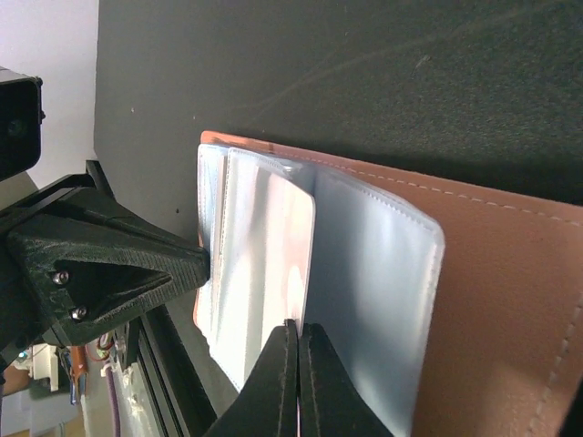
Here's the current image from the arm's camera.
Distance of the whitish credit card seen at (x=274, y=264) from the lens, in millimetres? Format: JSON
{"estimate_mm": 117}
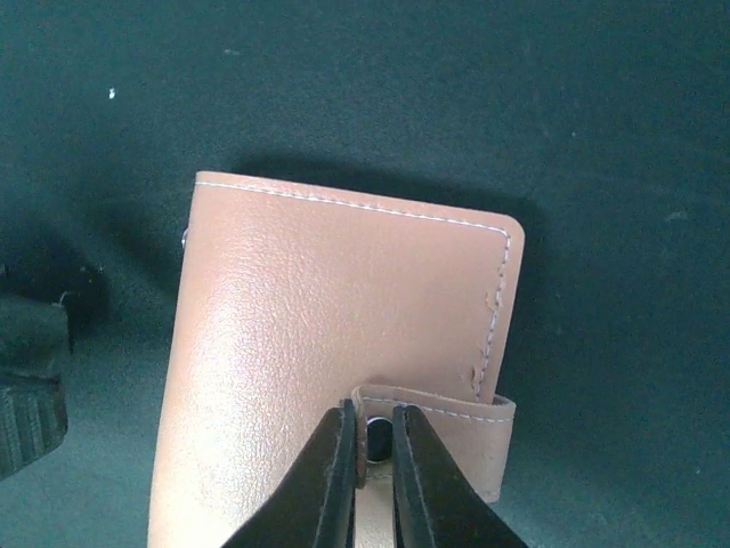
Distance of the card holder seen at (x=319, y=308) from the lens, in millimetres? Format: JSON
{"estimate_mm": 97}
